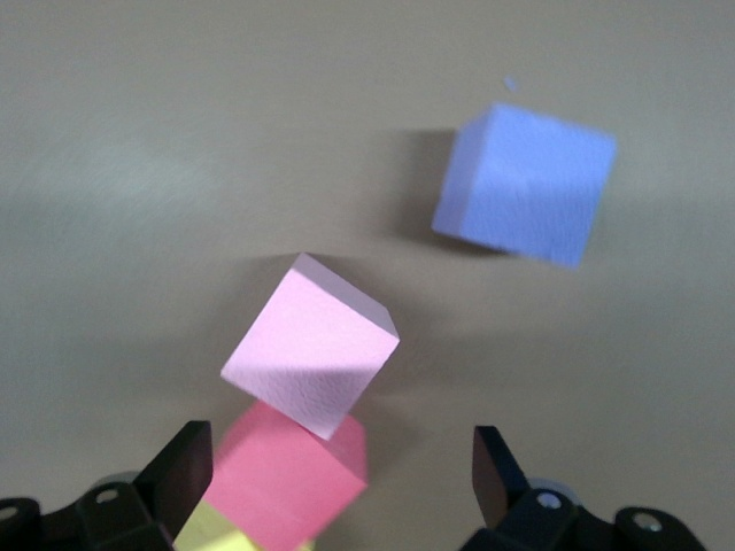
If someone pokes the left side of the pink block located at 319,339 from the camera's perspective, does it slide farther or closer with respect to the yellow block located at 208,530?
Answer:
Farther
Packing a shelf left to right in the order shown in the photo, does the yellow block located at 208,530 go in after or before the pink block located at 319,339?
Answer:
Before
